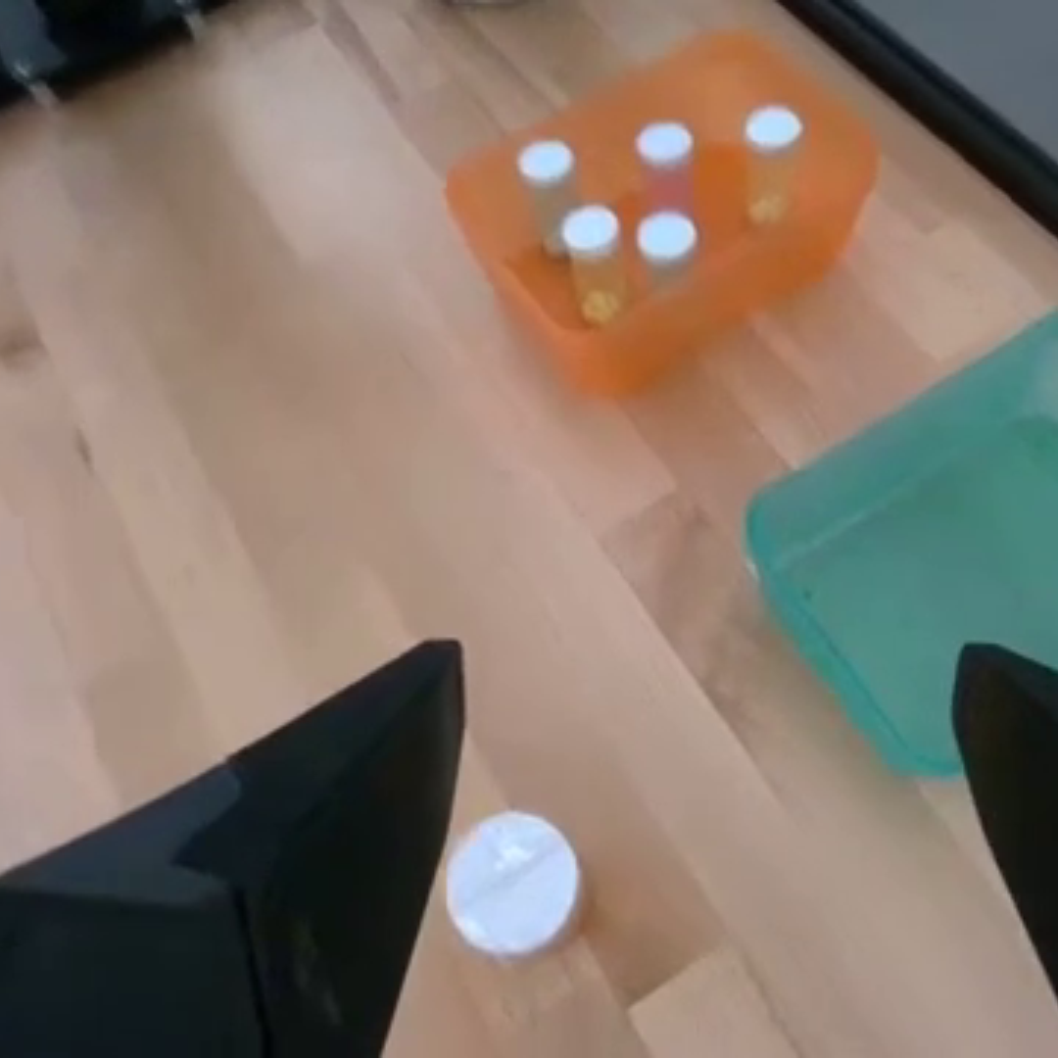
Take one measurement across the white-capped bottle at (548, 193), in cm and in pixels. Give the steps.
True size ≈ 5.6 cm
Edge pixels: (545, 141), (552, 253)
Size in the image = √((552 - 545)² + (253 - 141)²) = 112 px
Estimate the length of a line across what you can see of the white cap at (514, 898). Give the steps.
True size ≈ 4.6 cm
Edge pixels: (514, 812), (514, 956)
Size in the image = 956 - 812 = 144 px
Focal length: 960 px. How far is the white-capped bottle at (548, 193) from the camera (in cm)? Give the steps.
Distance from the camera = focal length × true size / size in the image = 960 × 5.6 / 112 = 48.0 cm
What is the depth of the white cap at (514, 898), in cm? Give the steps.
Distance from the camera = focal length × true size / size in the image = 960 × 4.6 / 144 = 30.7 cm
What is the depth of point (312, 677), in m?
0.43
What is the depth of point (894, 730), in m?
0.38
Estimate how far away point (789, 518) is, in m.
0.40
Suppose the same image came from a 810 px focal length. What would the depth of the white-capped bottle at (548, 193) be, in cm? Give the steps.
Distance from the camera = focal length × true size / size in the image = 810 × 5.6 / 112 = 40.5 cm
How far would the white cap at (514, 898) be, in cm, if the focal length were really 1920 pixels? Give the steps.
Distance from the camera = focal length × true size / size in the image = 1920 × 4.6 / 144 = 61.3 cm
